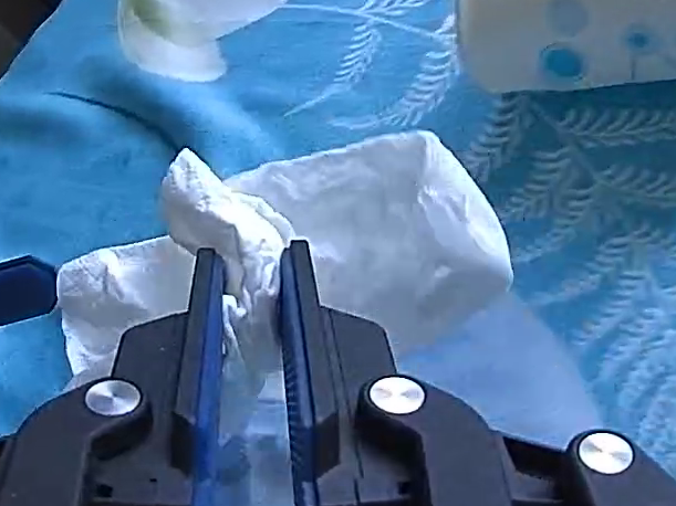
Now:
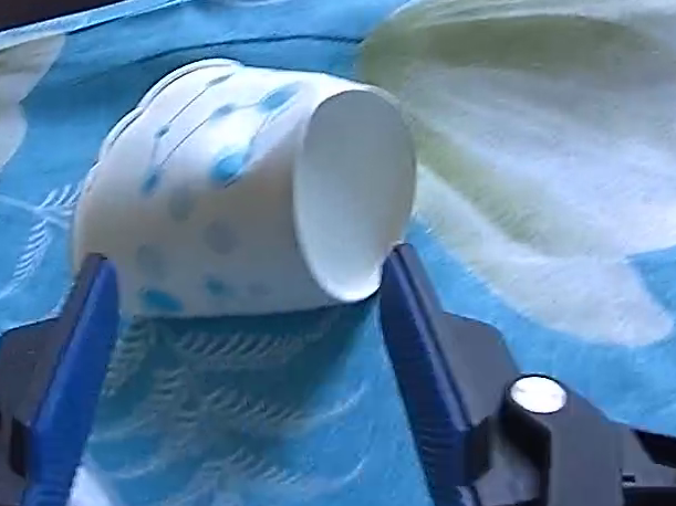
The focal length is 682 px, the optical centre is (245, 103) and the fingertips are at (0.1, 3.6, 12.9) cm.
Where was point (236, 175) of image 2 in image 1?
out of view
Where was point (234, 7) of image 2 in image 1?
out of view
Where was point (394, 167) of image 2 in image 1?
out of view
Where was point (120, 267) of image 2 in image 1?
[517, 31]
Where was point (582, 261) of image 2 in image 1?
out of view
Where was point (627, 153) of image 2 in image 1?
out of view
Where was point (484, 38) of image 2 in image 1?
out of view
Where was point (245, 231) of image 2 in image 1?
out of view
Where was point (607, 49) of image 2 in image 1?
out of view
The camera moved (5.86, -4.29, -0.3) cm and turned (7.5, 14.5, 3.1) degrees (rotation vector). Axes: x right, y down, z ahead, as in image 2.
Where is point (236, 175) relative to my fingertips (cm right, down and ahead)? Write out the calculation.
Match in image 1: out of view, so can't triangulate
Estimated depth: about 15.0 cm
Right of the camera = (x - centre x) * depth / focal length = (236 - 245) * 15.0 / 682 = -0.2 cm
Down from the camera = (y - centre y) * depth / focal length = (175 - 103) * 15.0 / 682 = 1.6 cm
Offset = (right, down, depth) - fingertips = (-0.2, 1.6, 15.0) - (0.1, 3.6, 12.9) = (-0.3, -2.0, 2.1) cm
Between the fingers? no
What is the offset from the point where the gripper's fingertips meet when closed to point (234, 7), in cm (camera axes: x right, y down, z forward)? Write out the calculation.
Match in image 1: out of view, so can't triangulate
Estimated depth: about 27.4 cm
Right of the camera = (x - centre x) * depth / focal length = (234 - 245) * 27.4 / 682 = -0.4 cm
Down from the camera = (y - centre y) * depth / focal length = (7 - 103) * 27.4 / 682 = -3.9 cm
Offset = (right, down, depth) - fingertips = (-0.4, -3.9, 27.4) - (0.1, 3.6, 12.9) = (-0.5, -7.5, 14.5) cm
Between the fingers? no
